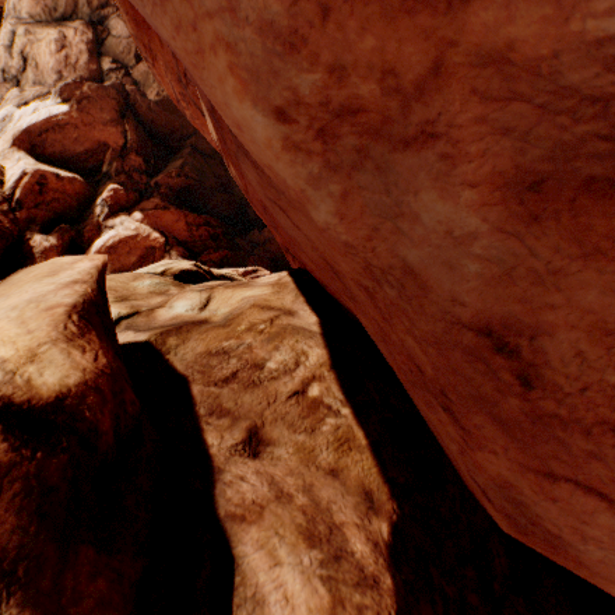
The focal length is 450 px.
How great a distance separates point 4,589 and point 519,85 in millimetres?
4551

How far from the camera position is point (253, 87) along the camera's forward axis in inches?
127

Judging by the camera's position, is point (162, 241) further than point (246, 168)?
Yes

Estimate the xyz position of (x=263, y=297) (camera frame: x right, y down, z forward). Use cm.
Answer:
(-83, -20, 794)

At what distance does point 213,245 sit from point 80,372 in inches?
700

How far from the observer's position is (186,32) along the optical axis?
3.22m

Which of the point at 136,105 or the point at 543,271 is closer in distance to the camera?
the point at 543,271

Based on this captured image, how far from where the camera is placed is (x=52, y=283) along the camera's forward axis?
496 cm

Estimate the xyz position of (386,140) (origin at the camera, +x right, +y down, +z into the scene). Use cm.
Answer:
(56, -123, 331)

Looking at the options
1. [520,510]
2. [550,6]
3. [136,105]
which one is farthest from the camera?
[136,105]

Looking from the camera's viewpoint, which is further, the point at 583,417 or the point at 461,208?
the point at 583,417

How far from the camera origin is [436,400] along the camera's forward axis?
4.39 metres

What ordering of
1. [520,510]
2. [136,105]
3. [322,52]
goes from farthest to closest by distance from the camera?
[136,105], [520,510], [322,52]

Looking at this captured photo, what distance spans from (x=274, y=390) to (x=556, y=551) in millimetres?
3550

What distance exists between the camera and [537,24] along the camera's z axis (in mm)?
2167

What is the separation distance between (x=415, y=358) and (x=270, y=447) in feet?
8.85

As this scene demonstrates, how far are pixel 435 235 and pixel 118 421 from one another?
10.9ft

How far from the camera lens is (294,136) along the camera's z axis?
11.5 ft

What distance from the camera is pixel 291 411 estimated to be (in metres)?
6.36

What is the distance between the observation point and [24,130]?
18.9m

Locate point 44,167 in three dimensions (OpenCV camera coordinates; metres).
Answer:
(-12.08, -6.43, 18.88)

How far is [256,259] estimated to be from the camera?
75.8ft

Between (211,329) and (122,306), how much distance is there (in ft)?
6.52
